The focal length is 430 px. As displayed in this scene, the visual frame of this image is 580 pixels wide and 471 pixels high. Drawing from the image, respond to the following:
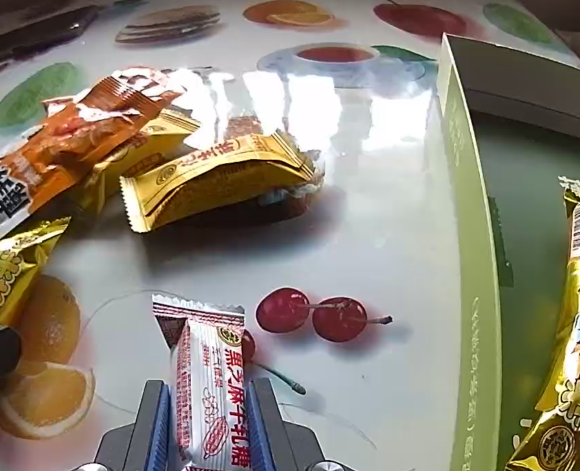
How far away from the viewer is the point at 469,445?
10.5cm

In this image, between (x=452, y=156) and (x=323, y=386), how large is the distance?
12.7 centimetres

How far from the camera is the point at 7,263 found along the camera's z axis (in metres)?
0.14

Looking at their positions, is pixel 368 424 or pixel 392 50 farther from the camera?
pixel 392 50

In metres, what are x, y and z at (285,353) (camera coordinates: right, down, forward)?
(-0.001, 0.040, 0.142)

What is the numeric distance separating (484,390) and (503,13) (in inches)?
15.56

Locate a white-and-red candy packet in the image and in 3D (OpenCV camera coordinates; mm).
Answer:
(209, 406), at (-20, 45, 104)

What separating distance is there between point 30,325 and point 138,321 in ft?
0.16

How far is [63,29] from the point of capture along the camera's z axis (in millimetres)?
346

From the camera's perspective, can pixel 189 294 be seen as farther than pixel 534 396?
Yes

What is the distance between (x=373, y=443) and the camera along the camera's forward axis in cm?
12.1

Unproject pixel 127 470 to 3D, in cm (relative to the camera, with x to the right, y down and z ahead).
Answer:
(-3.1, 4.7, 7.1)

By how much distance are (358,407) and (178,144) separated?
0.494 feet

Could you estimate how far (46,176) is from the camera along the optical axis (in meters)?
0.17

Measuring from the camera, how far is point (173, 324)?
0.412 ft

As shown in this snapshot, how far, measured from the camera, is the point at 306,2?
0.35 metres

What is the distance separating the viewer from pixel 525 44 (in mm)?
302

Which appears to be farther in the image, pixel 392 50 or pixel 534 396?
pixel 392 50

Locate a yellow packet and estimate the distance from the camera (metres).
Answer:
[219,182], 0.173 metres
